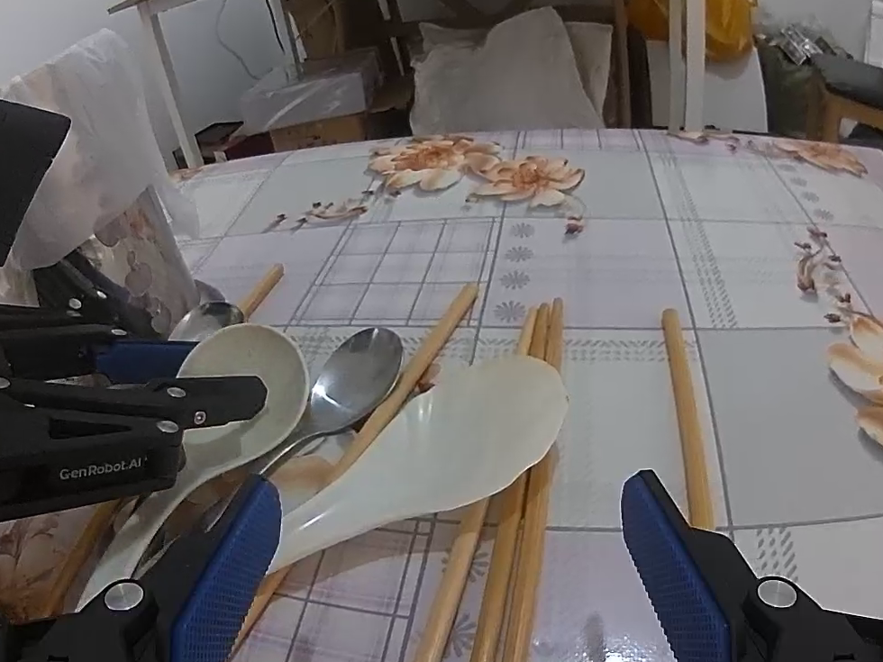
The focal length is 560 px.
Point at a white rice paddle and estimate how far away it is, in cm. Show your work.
Pixel: (494, 416)
Edge pixels: (319, 551), (552, 368)
Size in pixels = sqrt((552 - 319)^2 + (551 - 368)^2) = 296 px
Real size ≈ 9.8 cm
Depth = focal length * real size / size in pixels = 560 * 9.8 / 296 = 18.5 cm
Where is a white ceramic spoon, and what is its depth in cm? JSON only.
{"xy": [259, 350], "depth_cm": 21.0}
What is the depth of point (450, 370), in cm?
22.9
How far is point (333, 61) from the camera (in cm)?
126.2
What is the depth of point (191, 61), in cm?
168.4
